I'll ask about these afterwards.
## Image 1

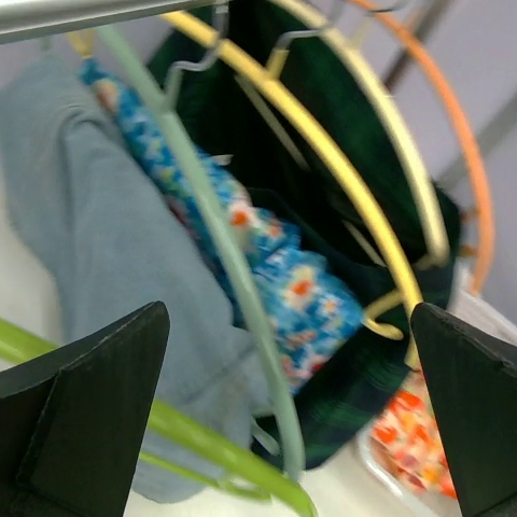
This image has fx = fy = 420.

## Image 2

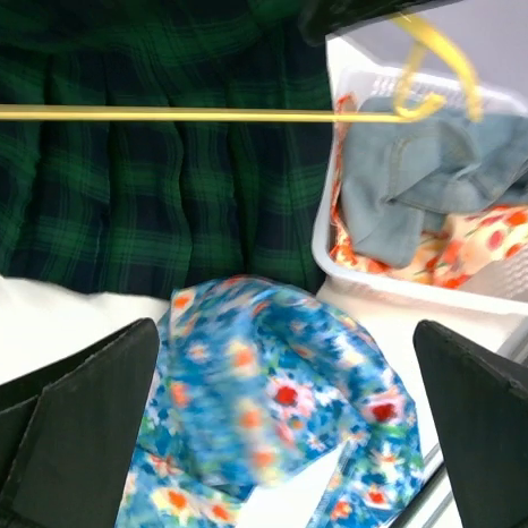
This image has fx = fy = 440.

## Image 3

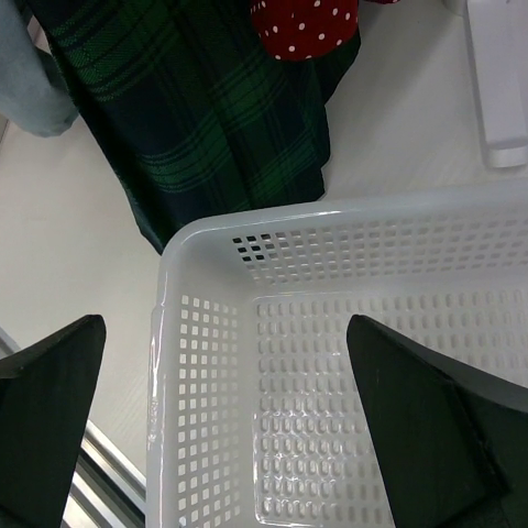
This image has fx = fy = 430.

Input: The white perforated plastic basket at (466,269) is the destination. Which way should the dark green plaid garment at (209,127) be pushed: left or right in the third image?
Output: right
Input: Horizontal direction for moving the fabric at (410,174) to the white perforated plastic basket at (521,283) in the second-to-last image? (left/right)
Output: right
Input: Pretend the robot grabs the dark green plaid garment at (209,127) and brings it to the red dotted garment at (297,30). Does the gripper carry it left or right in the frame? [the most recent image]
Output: right
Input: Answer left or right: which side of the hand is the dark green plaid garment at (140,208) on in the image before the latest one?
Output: left
